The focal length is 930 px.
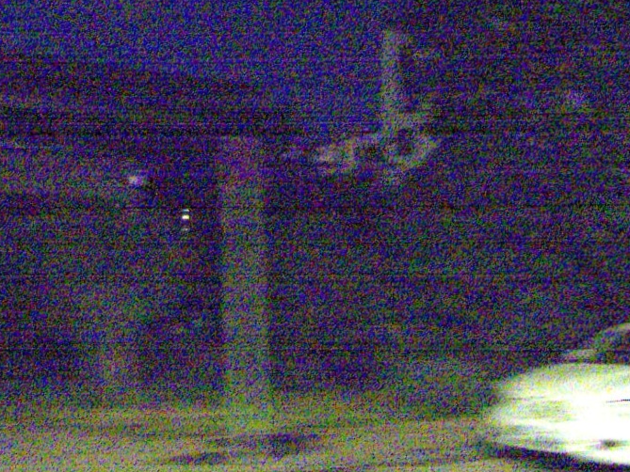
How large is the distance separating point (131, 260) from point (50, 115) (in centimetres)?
962

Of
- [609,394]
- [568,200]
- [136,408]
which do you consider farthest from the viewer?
[568,200]

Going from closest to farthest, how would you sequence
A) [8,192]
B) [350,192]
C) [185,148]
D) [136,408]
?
[136,408] → [8,192] → [350,192] → [185,148]

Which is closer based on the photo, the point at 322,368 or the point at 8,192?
the point at 322,368

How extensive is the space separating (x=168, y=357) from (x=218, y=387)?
2.46m

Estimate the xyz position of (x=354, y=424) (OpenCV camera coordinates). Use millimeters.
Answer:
(405, 2003, 10303)

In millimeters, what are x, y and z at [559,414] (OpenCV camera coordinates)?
(2170, 1572, 8832)

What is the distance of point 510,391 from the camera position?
30.6ft

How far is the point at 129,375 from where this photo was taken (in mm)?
12556

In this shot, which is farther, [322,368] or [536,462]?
[322,368]

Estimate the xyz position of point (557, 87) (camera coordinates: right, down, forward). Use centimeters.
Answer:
(358, -214, 1519)

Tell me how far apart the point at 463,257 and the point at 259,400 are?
4.07m

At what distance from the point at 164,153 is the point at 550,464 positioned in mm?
19135

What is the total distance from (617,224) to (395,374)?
4570 mm

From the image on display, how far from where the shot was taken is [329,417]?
10765 millimetres

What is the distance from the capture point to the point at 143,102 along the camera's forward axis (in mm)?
17928

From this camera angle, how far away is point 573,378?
8.98 m

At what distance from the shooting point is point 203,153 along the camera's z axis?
81.5ft

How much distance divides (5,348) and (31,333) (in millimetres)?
419

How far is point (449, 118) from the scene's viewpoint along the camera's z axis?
657 inches

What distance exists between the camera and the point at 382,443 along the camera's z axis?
925cm

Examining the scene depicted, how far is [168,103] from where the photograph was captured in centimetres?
1834
